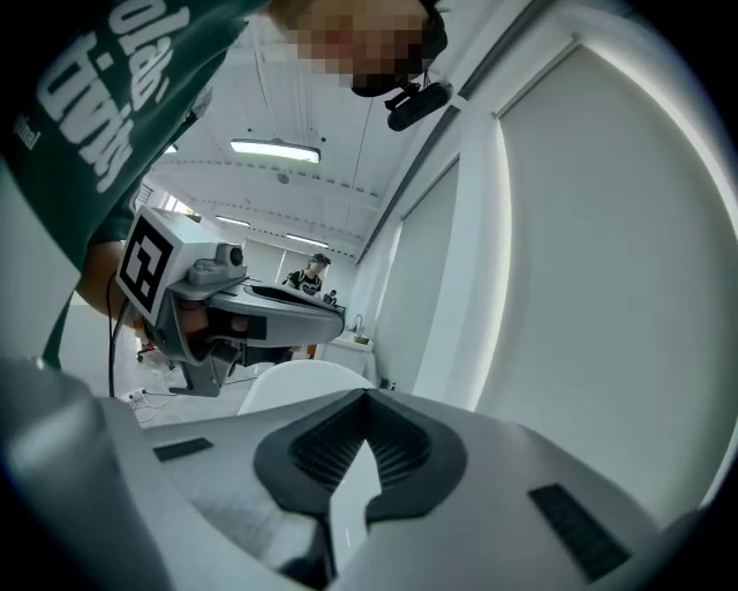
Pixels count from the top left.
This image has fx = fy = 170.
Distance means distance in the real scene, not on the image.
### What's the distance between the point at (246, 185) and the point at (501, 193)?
Approx. 3.697 m.

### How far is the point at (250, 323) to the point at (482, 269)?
Approx. 0.687 m.

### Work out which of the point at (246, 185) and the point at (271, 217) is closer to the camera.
The point at (246, 185).

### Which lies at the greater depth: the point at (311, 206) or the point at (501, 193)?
The point at (311, 206).

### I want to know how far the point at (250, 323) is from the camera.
Approx. 0.116 m.

